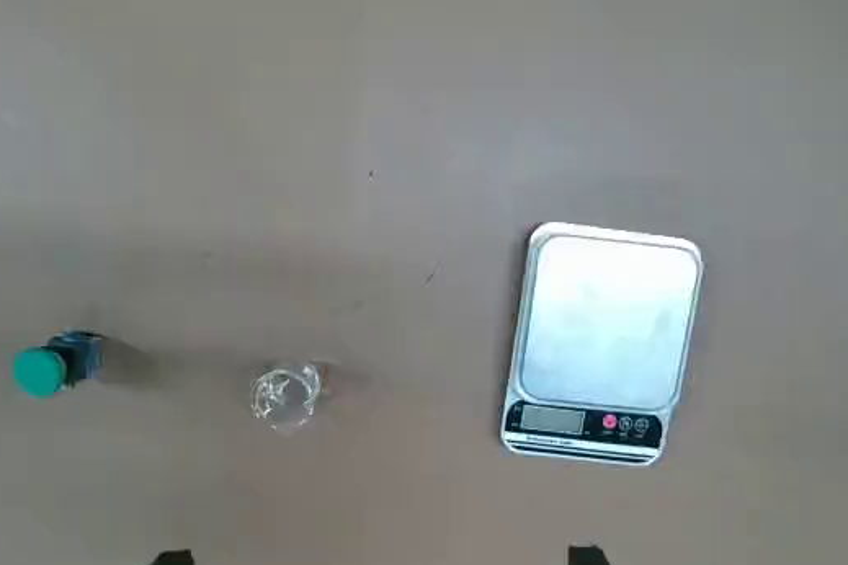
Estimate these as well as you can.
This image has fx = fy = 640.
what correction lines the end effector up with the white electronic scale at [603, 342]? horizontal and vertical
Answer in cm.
Right: 15.9 centimeters; up: 0.1 centimeters.
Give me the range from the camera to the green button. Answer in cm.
48.1 centimeters.
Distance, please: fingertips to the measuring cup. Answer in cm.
42.5 centimeters.
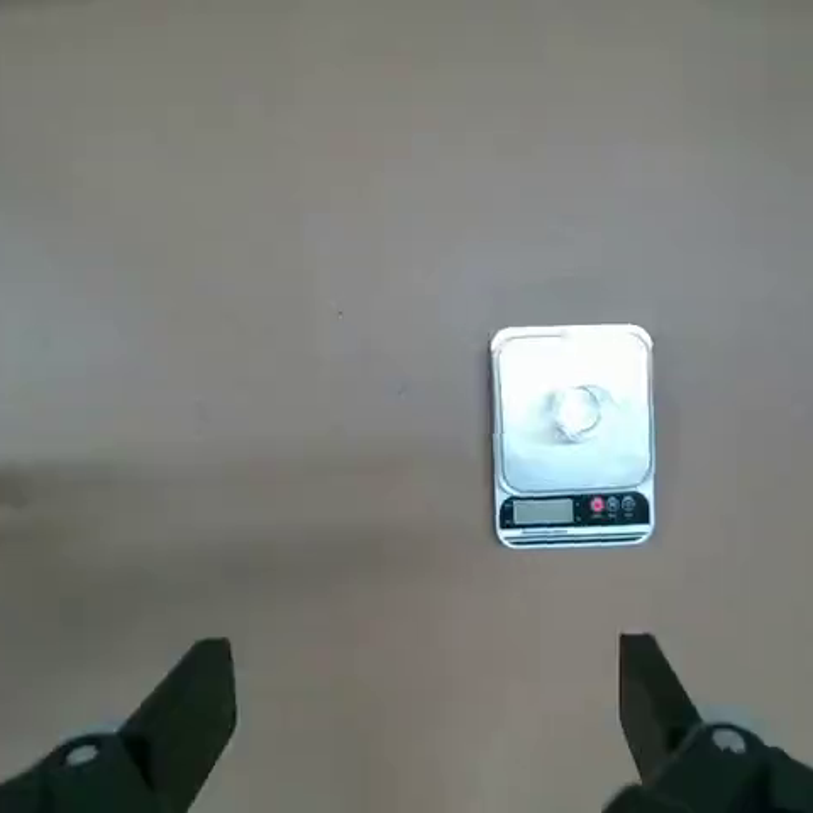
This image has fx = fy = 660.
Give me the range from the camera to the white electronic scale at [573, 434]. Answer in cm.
58.9 centimeters.
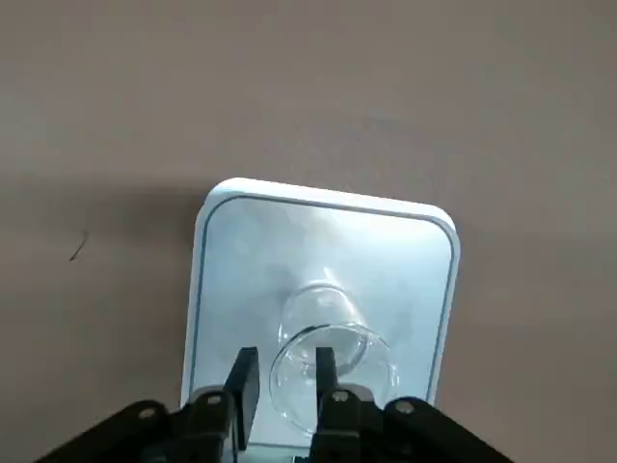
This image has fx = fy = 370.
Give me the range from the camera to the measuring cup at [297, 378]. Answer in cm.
19.8 centimeters.
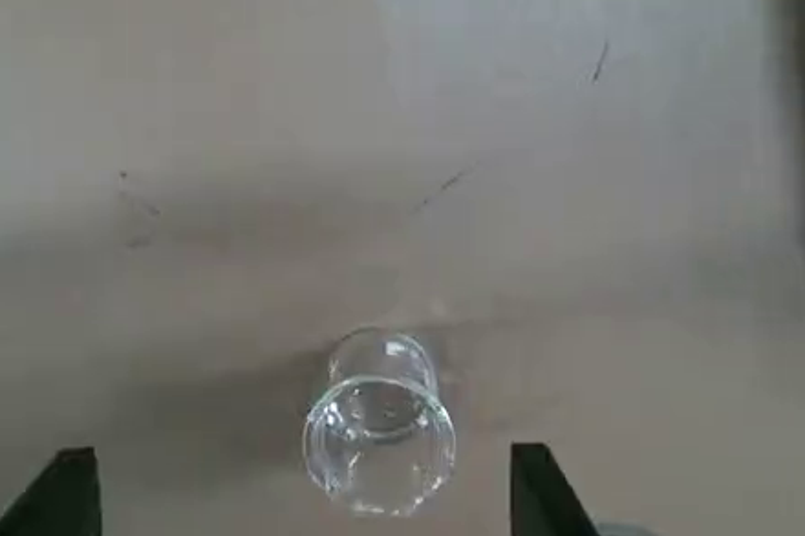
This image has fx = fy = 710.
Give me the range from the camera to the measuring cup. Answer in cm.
29.2 centimeters.
